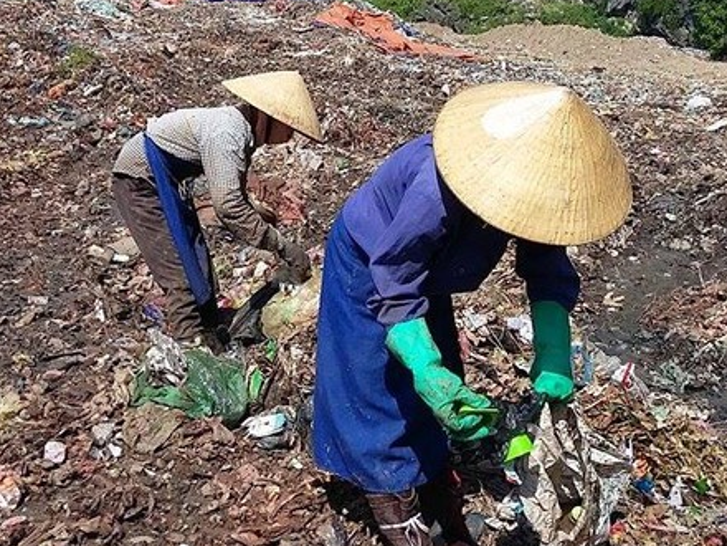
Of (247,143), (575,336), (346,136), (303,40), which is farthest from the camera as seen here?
(303,40)

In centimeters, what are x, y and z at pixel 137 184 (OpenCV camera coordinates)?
(-84, -33, 352)

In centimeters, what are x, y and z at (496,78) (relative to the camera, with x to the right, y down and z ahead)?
(129, -188, 904)

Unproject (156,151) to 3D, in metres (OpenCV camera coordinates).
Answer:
(-0.74, -0.44, 3.38)

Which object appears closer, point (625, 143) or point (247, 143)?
point (247, 143)

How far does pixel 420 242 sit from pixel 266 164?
4360 millimetres

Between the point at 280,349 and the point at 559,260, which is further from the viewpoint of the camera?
the point at 280,349

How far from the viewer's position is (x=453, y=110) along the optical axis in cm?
184

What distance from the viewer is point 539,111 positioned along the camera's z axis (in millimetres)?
1751

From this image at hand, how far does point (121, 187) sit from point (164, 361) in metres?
0.72

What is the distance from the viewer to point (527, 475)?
215cm

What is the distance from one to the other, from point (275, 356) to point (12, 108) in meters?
4.35

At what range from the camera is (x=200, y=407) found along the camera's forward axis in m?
3.16

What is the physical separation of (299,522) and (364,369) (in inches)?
30.0

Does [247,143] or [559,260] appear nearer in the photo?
[559,260]

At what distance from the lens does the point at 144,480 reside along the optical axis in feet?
9.67

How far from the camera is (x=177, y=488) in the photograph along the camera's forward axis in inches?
115

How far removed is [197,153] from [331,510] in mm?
1356

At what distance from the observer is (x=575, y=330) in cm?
412

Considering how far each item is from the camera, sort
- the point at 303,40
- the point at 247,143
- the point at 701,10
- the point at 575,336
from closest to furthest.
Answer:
the point at 247,143
the point at 575,336
the point at 303,40
the point at 701,10

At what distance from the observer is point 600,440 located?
2.66 meters

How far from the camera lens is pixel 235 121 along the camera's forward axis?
3.09 m

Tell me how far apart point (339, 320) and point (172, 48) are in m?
6.95
